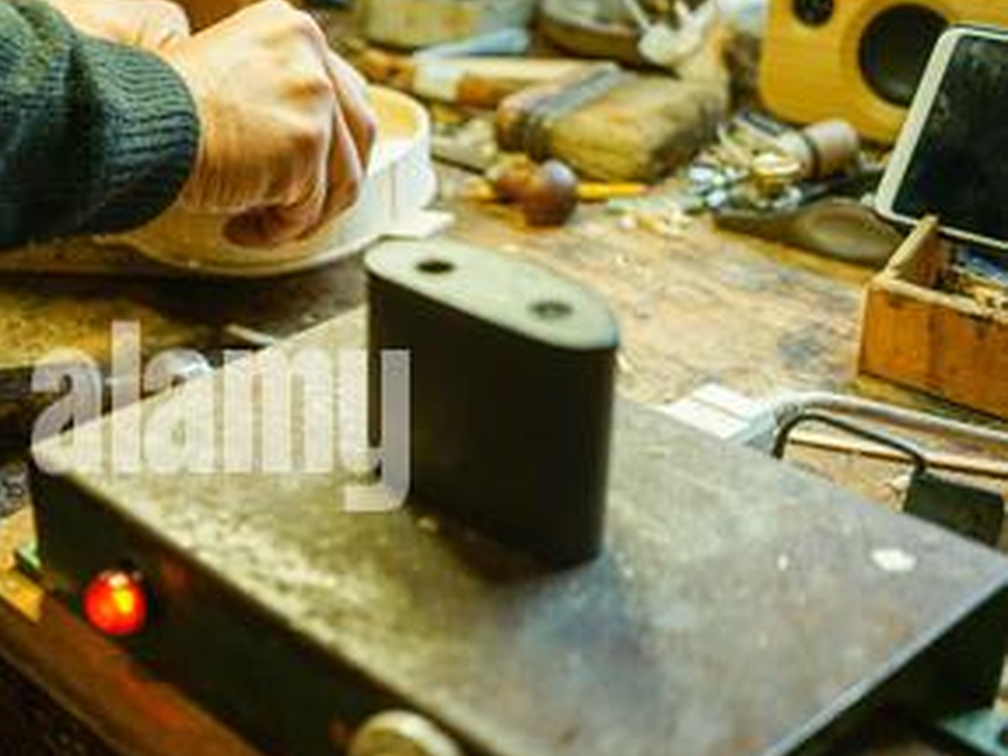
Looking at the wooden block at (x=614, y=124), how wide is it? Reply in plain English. From the image, the width of the wooden block at (x=614, y=124) is estimated at 0.07m.
